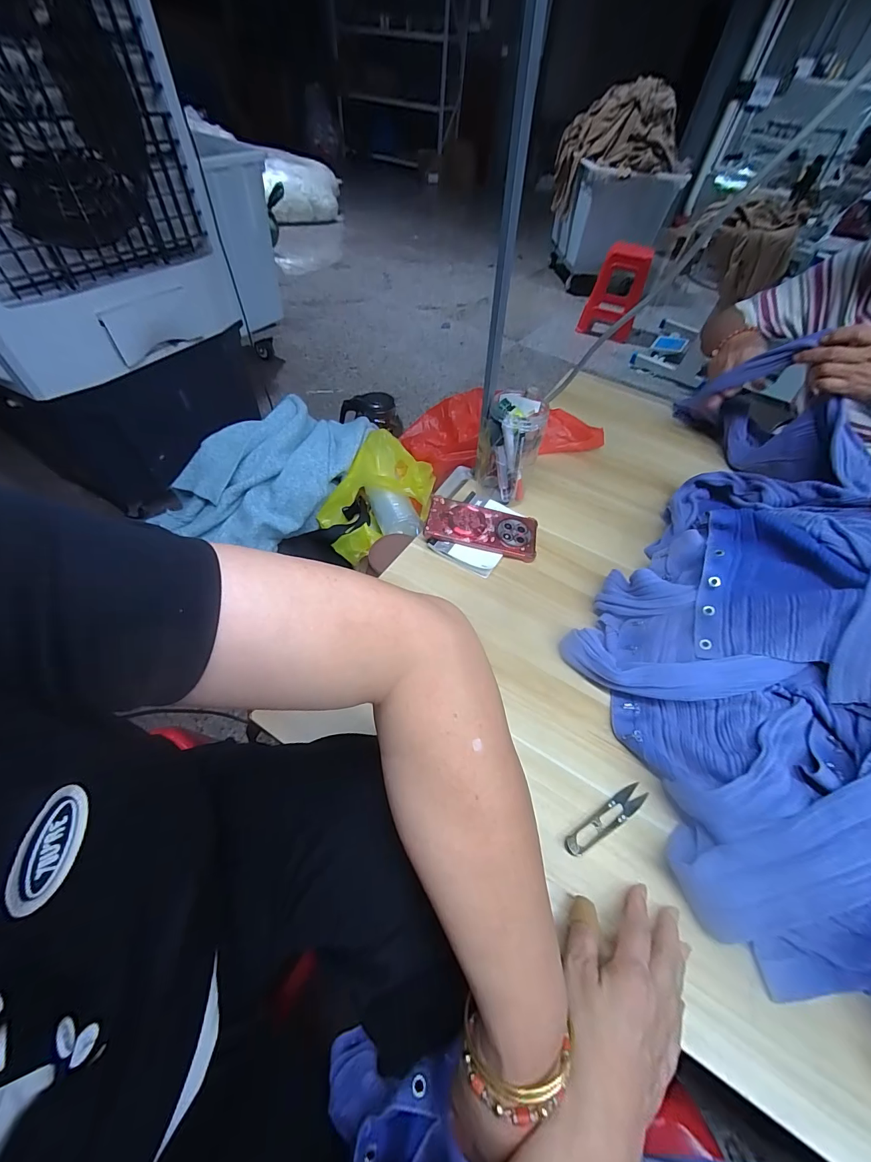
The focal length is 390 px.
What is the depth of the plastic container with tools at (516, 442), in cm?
60.7
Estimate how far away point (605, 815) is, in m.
0.380
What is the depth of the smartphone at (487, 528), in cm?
58.8
